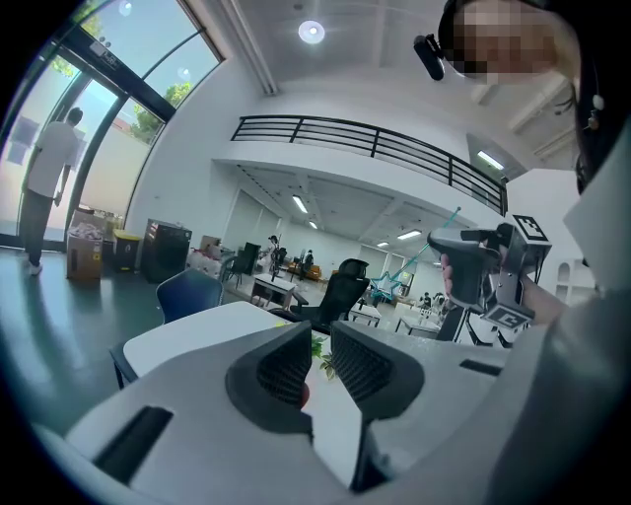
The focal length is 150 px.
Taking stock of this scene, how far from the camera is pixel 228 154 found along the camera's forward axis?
241.5cm

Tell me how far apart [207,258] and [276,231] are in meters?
2.571

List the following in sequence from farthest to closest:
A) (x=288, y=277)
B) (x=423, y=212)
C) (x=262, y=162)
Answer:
(x=288, y=277), (x=423, y=212), (x=262, y=162)

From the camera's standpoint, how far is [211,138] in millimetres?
2191

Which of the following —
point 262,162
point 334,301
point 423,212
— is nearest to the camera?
point 334,301

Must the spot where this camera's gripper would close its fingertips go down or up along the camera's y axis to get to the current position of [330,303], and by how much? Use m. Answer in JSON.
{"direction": "down", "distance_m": 0.400}

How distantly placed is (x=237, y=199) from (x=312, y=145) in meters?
2.515

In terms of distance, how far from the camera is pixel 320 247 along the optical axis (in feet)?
15.226

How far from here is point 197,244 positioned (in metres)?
2.770

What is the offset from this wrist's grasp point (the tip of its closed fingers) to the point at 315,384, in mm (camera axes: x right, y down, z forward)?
(-14, 322, 227)

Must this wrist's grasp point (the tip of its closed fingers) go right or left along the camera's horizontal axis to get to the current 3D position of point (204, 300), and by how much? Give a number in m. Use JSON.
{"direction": "left", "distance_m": 0.585}

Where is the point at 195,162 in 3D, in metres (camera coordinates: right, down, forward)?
(-2.319, -1.700, 2.117)

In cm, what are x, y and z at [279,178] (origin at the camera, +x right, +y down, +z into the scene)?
(-90.8, -176.4, 331.7)

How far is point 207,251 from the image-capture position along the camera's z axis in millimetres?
2995

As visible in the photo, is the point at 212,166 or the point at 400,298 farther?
the point at 400,298

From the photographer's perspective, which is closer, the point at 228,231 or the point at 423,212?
the point at 423,212

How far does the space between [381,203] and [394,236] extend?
159.6cm

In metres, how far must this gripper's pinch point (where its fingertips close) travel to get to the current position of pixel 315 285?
4.566

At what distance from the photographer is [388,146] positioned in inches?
84.77

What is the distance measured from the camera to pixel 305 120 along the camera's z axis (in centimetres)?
240.5

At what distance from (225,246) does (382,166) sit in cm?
404.1

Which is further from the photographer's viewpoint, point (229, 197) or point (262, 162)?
point (229, 197)

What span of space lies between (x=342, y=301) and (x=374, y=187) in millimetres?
1820

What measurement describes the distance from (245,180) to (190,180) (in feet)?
5.256

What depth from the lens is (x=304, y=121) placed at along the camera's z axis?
7.900 feet

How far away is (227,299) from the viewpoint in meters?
2.166

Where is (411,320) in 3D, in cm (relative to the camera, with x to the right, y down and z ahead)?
(152.5, 111.8, 204.6)
